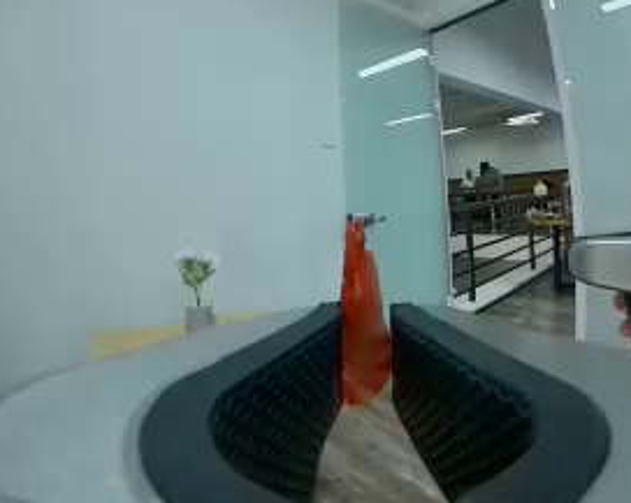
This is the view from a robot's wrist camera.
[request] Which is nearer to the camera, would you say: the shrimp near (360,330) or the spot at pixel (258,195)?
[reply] The shrimp near (360,330).
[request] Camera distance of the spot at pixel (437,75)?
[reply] 2.14 m.
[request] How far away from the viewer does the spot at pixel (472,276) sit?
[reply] 2.89 m.
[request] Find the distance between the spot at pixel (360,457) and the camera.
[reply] 1.57 m.
